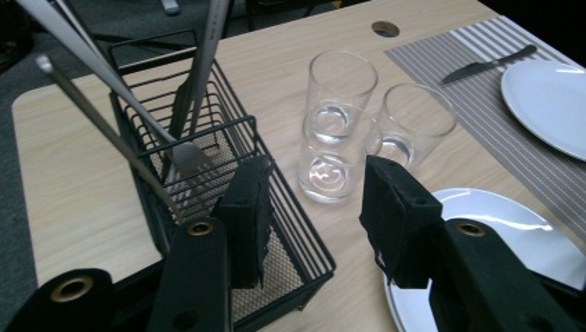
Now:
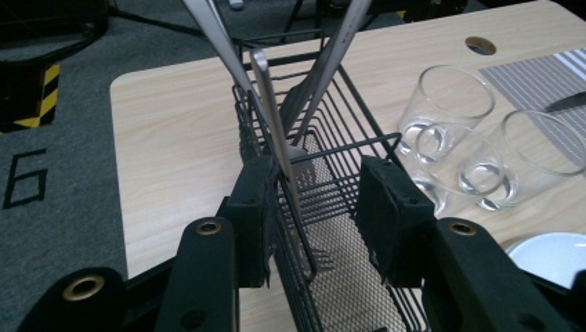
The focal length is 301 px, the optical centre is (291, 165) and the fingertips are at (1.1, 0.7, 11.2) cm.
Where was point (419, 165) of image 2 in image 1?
[327, 146]
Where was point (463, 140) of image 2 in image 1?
[361, 117]
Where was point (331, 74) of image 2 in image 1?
[207, 70]
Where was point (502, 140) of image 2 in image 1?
[386, 112]
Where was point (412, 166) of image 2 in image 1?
[319, 147]
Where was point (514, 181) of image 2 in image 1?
[411, 149]
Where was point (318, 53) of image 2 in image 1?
[194, 51]
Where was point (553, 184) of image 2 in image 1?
[432, 147]
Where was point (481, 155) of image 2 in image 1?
[376, 128]
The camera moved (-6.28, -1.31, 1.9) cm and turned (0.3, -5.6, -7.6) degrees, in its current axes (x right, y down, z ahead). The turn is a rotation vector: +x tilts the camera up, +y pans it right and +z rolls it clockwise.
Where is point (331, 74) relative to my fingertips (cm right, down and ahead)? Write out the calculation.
Match in image 1: (207, 70)
Lens distortion: small
With the camera's turn undone = (207, 70) rotated by (-0.3, 5.6, 7.6) degrees = (251, 65)
Disparity in x = 251 − 331 = -80 px
Pixels from centre = 251 − 291 = -40 px
Depth = (focal length × move right − pixels from centre × move ahead) ÷ disparity = (301 × (-6.28) − (-40) × 1.9) ÷ (-80) = (-1890.28 − (-76)) ÷ (-80) = -1814.28 ÷ (-80) = 22.7 cm
Right of the camera = (x − centre x) × depth ÷ focal length = (331 − 291) × 22.7 ÷ 301 = 3.0 cm
Down from the camera = (y − centre y) × depth ÷ focal length = (74 − 165) × 22.7 ÷ 301 = -6.9 cm
Offset = (right, down, depth) − fingertips = (3.0, -6.9, 22.7) − (1.1, 0.7, 11.2) = (1.9, -7.6, 11.5) cm
Is that point where the fingertips would close? no
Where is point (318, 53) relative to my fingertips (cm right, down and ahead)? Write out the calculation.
Match in image 1: (194, 51)
Lens distortion: small
With the camera's turn undone = (194, 51) rotated by (-0.3, 5.6, 7.6) degrees = (241, 46)
Disparity in x = 241 − 318 = -77 px
Pixels from centre = 241 − 291 = -50 px
Depth = (focal length × move right − pixels from centre × move ahead) ÷ disparity = (301 × (-6.28) − (-50) × 1.9) ÷ (-77) = (-1890.28 − (-95)) ÷ (-77) = -1795.28 ÷ (-77) = 23.3 cm
Right of the camera = (x − centre x) × depth ÷ focal length = (318 − 291) × 23.3 ÷ 301 = 2.1 cm
Down from the camera = (y − centre y) × depth ÷ focal length = (53 − 165) × 23.3 ÷ 301 = -8.7 cm
Offset = (right, down, depth) − fingertips = (2.1, -8.7, 23.3) − (1.1, 0.7, 11.2) = (1.0, -9.4, 12.1) cm
Is that point where the fingertips would close? no
